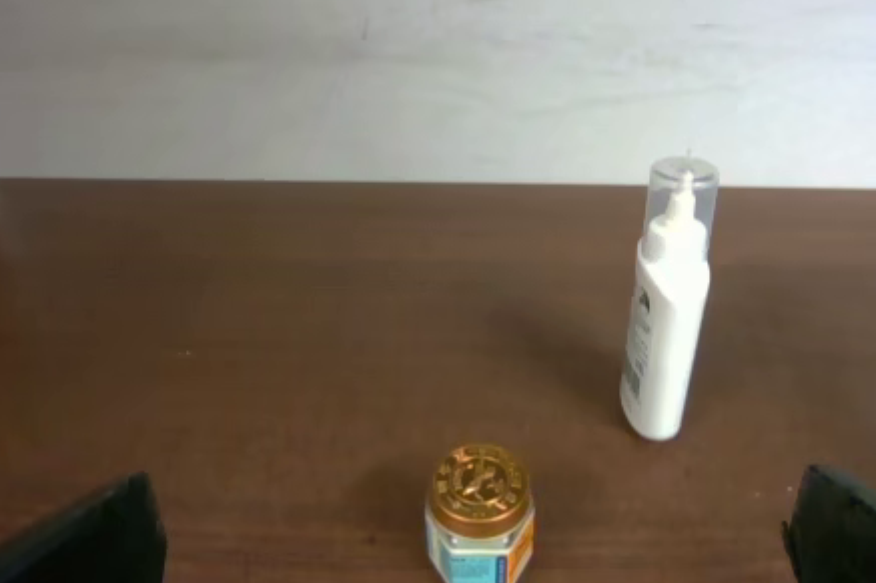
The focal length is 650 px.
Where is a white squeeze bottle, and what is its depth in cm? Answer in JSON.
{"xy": [670, 295], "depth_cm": 29.6}
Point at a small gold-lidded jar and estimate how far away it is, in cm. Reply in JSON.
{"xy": [478, 511], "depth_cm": 24.9}
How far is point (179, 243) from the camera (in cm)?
54.0
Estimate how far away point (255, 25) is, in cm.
57.9
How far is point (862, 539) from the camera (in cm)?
7.7
